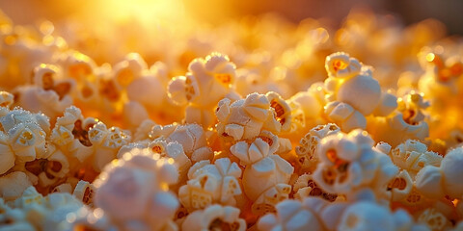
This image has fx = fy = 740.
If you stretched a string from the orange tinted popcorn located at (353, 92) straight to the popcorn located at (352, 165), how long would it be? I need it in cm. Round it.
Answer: 6 centimeters
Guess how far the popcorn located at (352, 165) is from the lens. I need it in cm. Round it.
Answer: 23 centimeters
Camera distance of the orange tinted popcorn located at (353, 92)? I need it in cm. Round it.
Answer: 29 centimeters
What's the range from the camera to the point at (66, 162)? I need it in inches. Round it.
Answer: 11 inches
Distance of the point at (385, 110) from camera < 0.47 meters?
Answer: yes
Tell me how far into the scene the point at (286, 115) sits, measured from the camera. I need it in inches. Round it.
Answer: 11 inches
